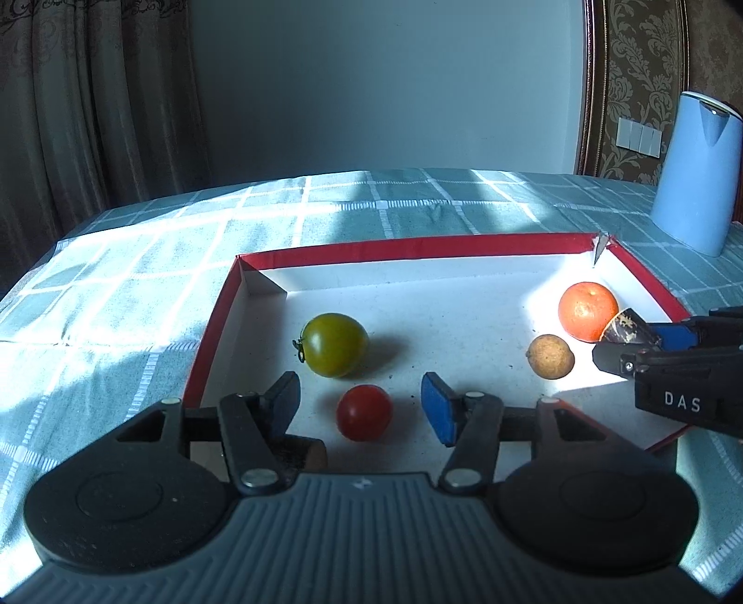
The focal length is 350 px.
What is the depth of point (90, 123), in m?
0.575
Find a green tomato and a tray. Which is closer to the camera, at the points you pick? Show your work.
Green tomato: at (333, 344), depth ≈ 17.0 cm
Tray: at (409, 243), depth ≈ 25.1 cm
Compare the depths: 17.0 < 25.1
Closer to the camera: green tomato
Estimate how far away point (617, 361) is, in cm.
16.0
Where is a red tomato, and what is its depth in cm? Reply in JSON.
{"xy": [363, 412], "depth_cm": 14.2}
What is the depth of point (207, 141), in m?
1.048
